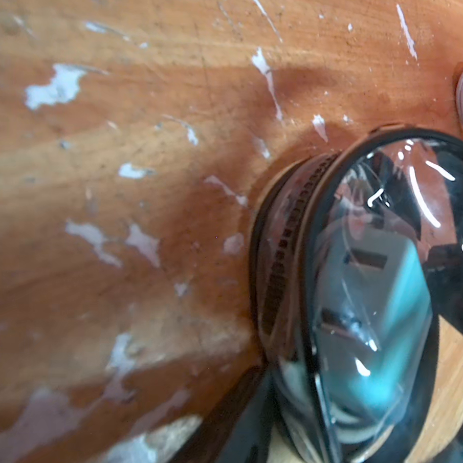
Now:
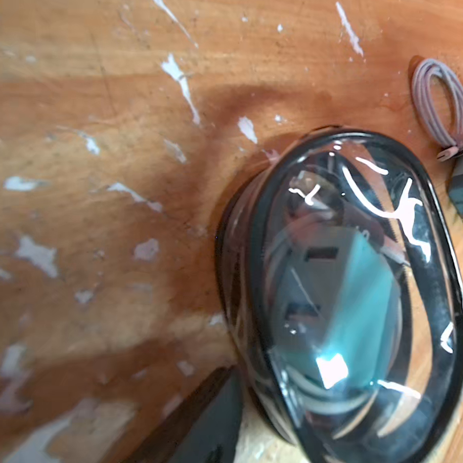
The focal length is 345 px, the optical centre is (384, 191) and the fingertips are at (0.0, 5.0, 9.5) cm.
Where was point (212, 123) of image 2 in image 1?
[291, 119]
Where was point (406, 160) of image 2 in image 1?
out of view
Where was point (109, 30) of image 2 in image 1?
[210, 21]
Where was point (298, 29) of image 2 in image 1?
[364, 29]
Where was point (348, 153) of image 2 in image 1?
[417, 155]
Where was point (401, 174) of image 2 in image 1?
out of view
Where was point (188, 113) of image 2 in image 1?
[272, 108]
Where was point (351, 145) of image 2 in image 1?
[421, 147]
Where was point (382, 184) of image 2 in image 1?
[446, 193]
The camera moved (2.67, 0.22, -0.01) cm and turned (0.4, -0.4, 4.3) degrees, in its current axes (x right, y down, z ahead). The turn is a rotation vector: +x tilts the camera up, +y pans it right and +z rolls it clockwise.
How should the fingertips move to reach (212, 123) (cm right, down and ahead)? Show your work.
In image 1: (291, 119)
Lens distortion: small
With the camera's turn undone = (291, 119) rotated by (-0.4, 0.4, -4.3) degrees = (289, 129)
Shift in x = 289 − 212 = 77 px
Pixels from centre = 289 − 384 = -95 px
Depth = (focal length × move right − pixels from centre × move ahead) / shift = (345 × 2.67 − (-95) × (-0.01)) / 77 = (921.15 − 0.95) / 77 = 920.2 / 77 = 12.0 cm
Right of the camera ≈ -6.1 cm
Down from the camera ≈ -2.2 cm
From the fingertips = (right, down, depth) − fingertips = (-6.1, -2.2, 12.0) − (0.0, 5.0, 9.5) = (-6.1, -7.2, 2.5) cm
Between the fingers? no
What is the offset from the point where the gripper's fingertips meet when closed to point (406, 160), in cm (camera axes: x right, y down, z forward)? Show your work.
In image 1: out of view, so can't triangulate
Depth ≈ 13.4 cm
Right of the camera = (x − centre x) × depth / focal length = (406 − 384) × 13.4 / 345 = 0.9 cm
Down from the camera = (y − centre y) × depth / focal length = (160 − 191) × 13.4 / 345 = -1.2 cm
From the fingertips = (right, down, depth) − fingertips = (0.9, -1.2, 13.4) − (0.0, 5.0, 9.5) = (0.9, -6.2, 3.9) cm
Between the fingers? no
